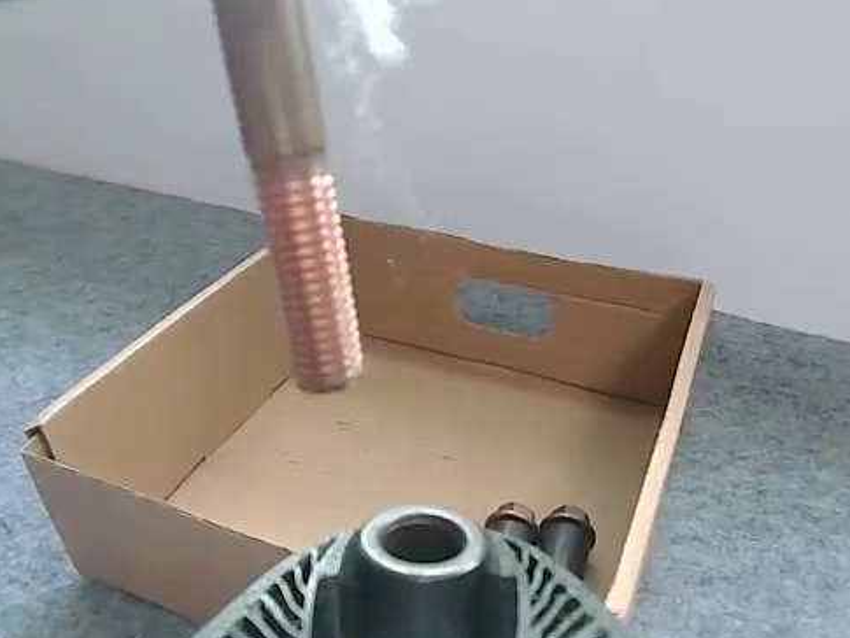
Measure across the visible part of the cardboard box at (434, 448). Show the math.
Real span ≈ 19.0 cm
Opposite edges: (80, 383), (661, 490)
Span in pixels = √((661 - 80)² + (490 - 383)²) = 591 px
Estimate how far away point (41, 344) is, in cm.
41.4
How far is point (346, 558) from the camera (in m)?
0.113
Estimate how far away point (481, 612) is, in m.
0.111
